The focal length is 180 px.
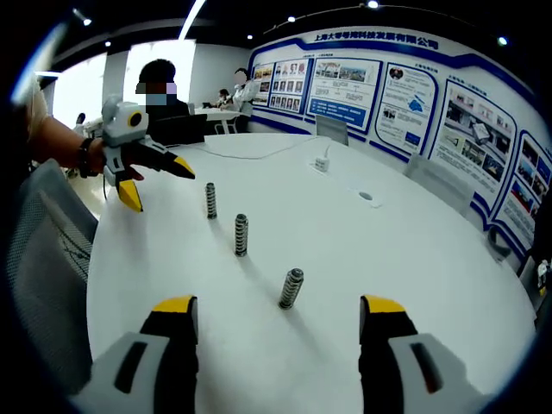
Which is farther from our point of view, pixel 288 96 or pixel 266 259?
pixel 288 96

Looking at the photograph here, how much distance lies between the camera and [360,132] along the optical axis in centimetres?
199.7

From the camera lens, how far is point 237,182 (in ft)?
1.292

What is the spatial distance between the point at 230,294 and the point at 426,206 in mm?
682

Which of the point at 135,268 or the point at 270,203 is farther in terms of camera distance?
the point at 270,203

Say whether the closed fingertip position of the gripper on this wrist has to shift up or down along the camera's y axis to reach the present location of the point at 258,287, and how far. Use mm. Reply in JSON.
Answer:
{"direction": "down", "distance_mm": 21}

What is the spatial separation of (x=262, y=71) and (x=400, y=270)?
440.7 centimetres

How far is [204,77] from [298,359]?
4.716 metres

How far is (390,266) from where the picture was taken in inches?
9.60

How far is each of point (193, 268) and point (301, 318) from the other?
0.135 metres

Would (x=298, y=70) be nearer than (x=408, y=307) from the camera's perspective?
No

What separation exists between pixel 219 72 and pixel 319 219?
461.6cm

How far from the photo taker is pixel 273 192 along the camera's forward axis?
1.234 ft

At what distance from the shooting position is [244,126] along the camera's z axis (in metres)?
2.326

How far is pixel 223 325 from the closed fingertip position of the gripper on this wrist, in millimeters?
76

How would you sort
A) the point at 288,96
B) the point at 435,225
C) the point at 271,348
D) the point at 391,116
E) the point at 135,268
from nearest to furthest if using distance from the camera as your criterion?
the point at 271,348, the point at 135,268, the point at 435,225, the point at 391,116, the point at 288,96

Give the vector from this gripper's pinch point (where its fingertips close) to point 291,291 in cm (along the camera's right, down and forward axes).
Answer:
(0.7, 0.9, 2.9)

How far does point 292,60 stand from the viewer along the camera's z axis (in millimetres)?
2427

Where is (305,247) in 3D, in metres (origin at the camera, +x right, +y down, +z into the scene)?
(0.038, 0.049, 0.257)

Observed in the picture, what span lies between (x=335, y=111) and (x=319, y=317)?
2.646m

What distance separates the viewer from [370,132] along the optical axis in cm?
188.8

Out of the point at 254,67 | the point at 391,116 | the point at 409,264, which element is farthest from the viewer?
the point at 254,67

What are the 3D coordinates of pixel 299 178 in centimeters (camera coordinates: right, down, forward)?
(5.2, -8.9, 46.1)

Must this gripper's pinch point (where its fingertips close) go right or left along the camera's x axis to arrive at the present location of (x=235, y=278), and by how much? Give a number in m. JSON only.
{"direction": "left", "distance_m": 0.055}

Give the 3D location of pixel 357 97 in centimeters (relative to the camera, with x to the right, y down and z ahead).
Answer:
(100.3, -148.4, 183.7)

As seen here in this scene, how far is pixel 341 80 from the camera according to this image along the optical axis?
6.281ft

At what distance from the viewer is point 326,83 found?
2119 mm
